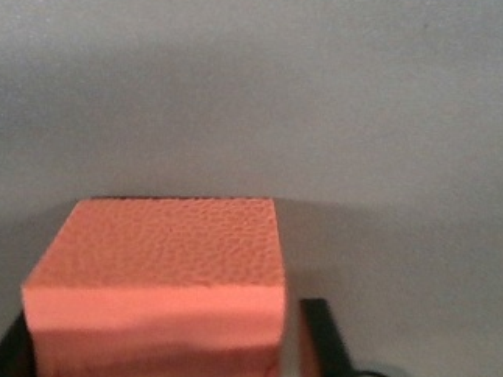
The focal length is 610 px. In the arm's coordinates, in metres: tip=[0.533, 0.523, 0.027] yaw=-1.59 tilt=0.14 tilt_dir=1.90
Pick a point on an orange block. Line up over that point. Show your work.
Orange block: pixel (159, 327)
Going straight down, the gripper lands at: (177, 323)
Offset right in the picture ≈ 0.003 m
Offset up in the picture ≈ 0.017 m
Picture right, in the arm's axes = (cos(yaw), sin(yaw)) = (cos(-1.59), sin(-1.59)) = (-0.019, -1.000)
Picture up, in the arm's axes = (-sin(yaw), cos(yaw)) = (1.000, -0.019)
Move = offset right × picture right + offset up × picture up = 0.003 × (-0.019, -1.000) + 0.017 × (1.000, -0.019) = (0.017, -0.003) m
New position = tip + move = (0.533, 0.523) + (0.017, -0.003) = (0.550, 0.520) m
Distance to move = √(0.017² + (-0.003)²) = 0.017 m
Lined up before moving (within 0.02 m)? 0.017 < 0.02, so yes
